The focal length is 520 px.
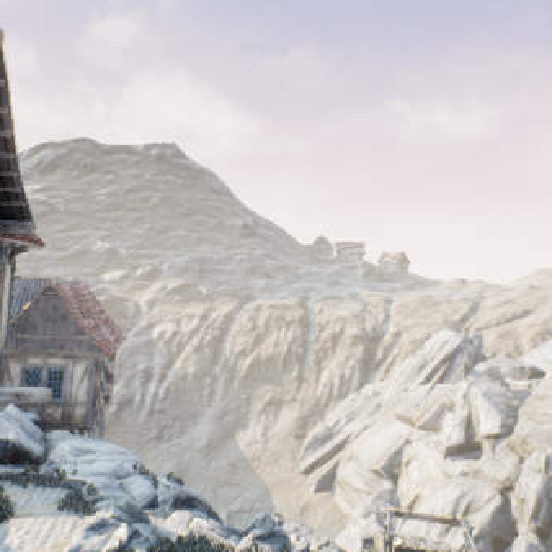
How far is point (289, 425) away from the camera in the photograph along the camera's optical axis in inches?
1816

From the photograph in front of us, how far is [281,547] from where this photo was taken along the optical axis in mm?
12580

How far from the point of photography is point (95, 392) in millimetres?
21979

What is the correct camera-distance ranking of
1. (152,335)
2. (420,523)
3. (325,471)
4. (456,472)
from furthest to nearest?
(152,335)
(325,471)
(456,472)
(420,523)

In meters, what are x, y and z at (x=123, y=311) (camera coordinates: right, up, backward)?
(-18.40, -4.04, -62.87)

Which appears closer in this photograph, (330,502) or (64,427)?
(64,427)

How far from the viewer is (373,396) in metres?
46.4

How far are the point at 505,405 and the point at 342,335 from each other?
26.3 m

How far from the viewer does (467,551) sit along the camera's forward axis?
10.3 metres

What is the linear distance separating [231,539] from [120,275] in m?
65.6

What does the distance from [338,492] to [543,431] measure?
14323mm

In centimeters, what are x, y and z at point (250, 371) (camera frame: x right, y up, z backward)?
(-260, -938, -5310)

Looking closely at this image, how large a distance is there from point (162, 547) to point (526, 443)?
2537 centimetres

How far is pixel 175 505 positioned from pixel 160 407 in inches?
1318

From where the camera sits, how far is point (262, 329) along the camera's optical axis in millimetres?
60336

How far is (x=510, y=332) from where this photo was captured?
5296cm

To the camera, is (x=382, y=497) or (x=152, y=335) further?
(x=152, y=335)

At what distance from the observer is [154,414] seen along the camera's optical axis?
46.5 metres

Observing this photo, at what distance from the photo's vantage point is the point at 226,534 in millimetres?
13091

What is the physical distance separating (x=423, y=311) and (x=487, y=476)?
36277mm

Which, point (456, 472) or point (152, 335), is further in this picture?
point (152, 335)

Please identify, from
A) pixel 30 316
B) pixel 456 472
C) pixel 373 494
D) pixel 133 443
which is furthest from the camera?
pixel 133 443

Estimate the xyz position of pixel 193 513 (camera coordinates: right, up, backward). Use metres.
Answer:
(-2.13, -6.02, -13.82)
